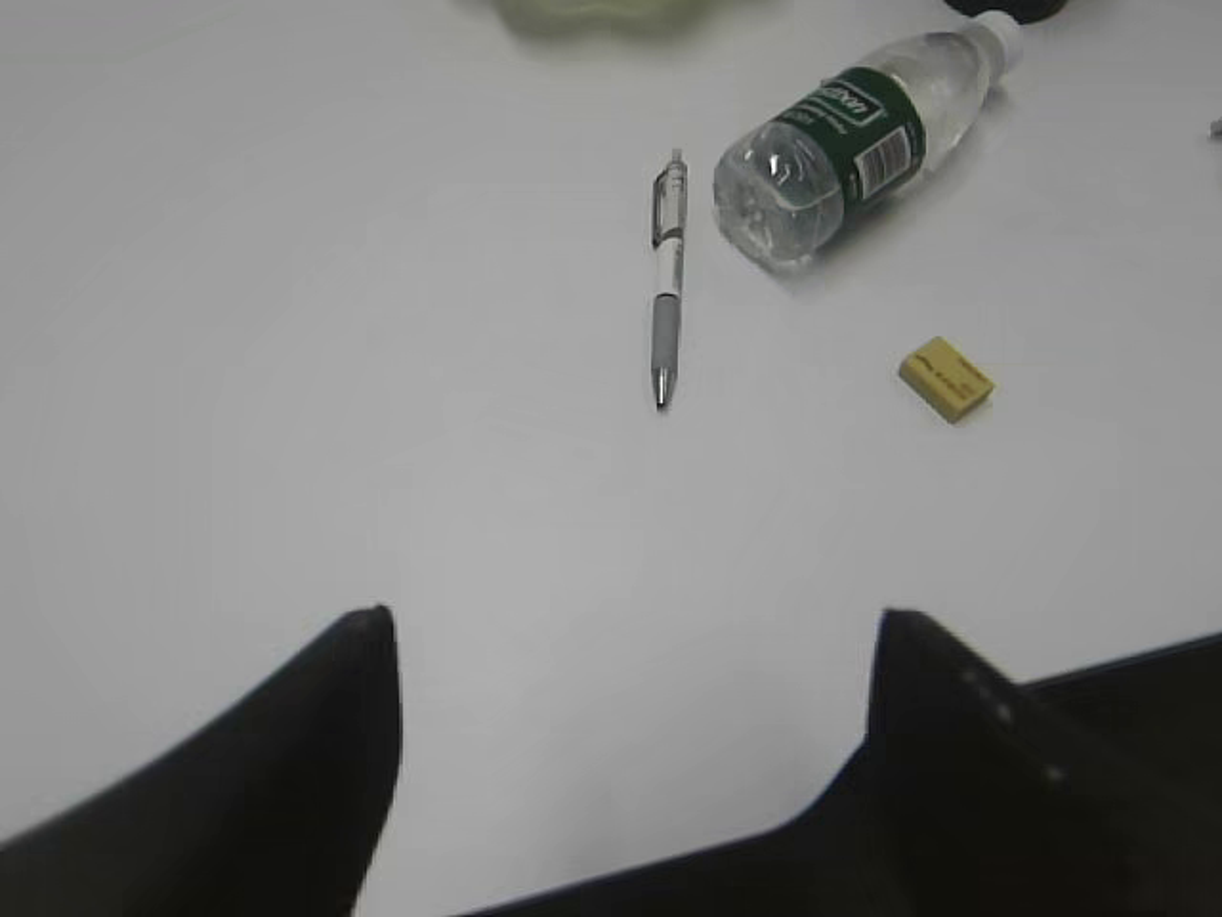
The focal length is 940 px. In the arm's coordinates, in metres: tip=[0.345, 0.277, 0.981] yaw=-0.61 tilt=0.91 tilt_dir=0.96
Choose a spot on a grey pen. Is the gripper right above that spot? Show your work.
Grey pen: pixel (667, 308)
Where the gripper would land: (623, 867)
Gap right in the image ≈ 0.018 m
Gap up in the image ≈ 0.222 m
Image right, in the arm's axes = (cos(yaw), sin(yaw)) = (cos(-0.61), sin(-0.61)) = (0.820, -0.573)
Image up, in the arm's axes = (-sin(yaw), cos(yaw)) = (0.573, 0.820)
Move = gap right × image right + gap up × image up = 0.018 × (0.820, -0.573) + 0.222 × (0.573, 0.820) = (0.142, 0.172) m
Target = tip + move = (0.345, 0.277) + (0.142, 0.172) = (0.487, 0.449) m
Distance to move = √(0.142² + 0.172²) = 0.223 m
Lined up (within 0.02 m)? 0.223 ≥ 0.02, so no
